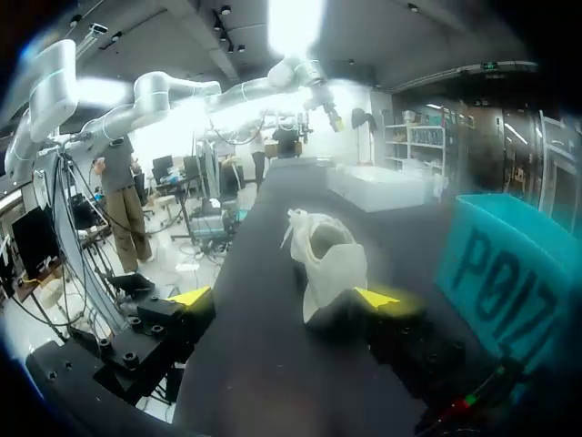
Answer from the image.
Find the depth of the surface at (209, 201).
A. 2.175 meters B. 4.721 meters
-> A
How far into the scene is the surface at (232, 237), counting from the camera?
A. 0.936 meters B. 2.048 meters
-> B
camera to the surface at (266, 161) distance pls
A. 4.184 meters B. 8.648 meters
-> A
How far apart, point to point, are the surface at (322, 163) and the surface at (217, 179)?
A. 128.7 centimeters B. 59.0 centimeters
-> A
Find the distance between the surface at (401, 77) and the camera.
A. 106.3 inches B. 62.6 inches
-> A
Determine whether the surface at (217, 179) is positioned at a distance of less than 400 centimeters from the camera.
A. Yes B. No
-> A
